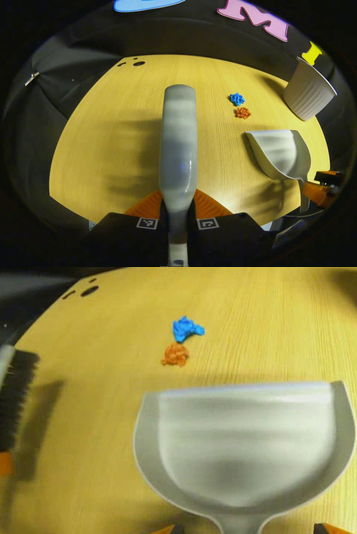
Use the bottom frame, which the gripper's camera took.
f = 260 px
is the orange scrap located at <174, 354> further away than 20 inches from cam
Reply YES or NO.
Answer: NO
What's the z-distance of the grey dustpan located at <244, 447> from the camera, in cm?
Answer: 22.1 centimeters.
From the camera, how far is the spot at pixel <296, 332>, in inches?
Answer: 11.7 inches or so.
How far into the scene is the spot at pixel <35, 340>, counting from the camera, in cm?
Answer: Estimated at 48.0 centimeters.
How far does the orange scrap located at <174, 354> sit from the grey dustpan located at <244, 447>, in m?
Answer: About 0.163 meters, straight-line.
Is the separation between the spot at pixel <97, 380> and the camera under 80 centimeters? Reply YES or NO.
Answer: YES
